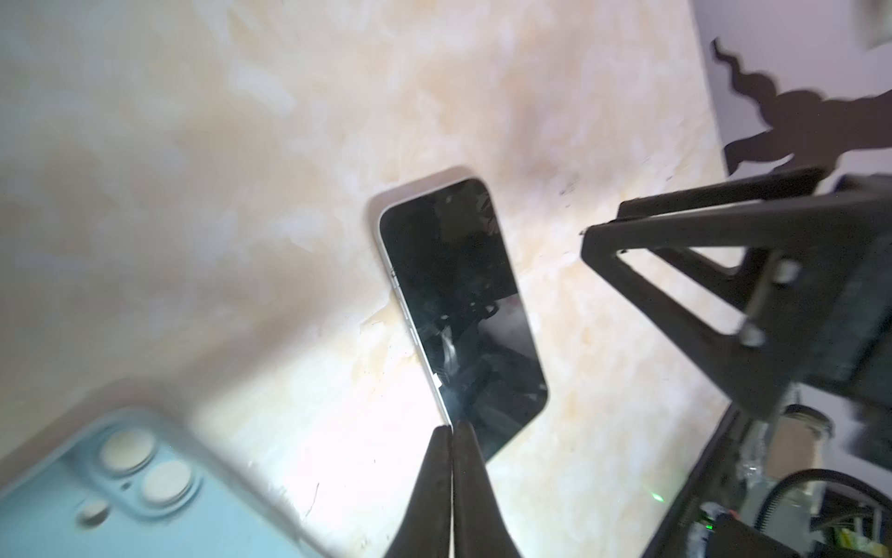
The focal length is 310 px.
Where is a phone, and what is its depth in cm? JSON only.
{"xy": [441, 245], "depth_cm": 16.6}
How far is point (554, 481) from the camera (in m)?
0.216
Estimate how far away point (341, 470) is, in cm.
14.7
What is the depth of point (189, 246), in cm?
12.0
